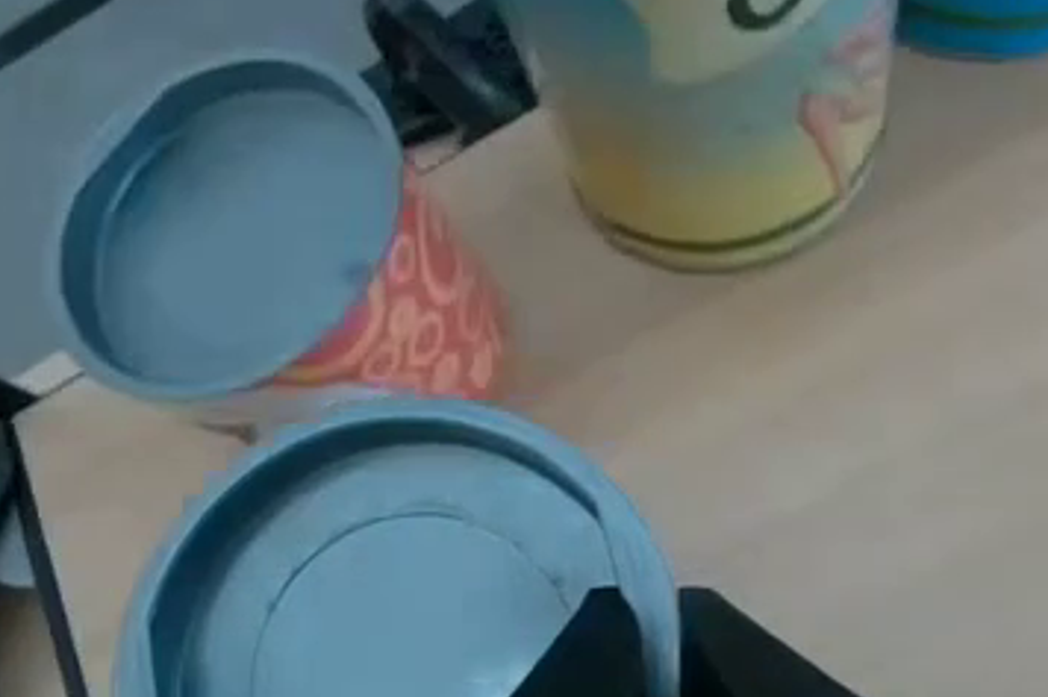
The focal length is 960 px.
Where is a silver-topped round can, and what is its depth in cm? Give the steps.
Pixel: (387, 622)
Edges: (130, 607), (675, 607)
Span in the image = 675 - 130 = 545 px
Physical span ≈ 6.3 cm
Distance = focal length · physical span / span in the image = 960 · 6.3 / 545 = 11.1 cm
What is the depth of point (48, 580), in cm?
22.5
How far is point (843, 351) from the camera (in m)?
0.19
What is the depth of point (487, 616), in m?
0.11
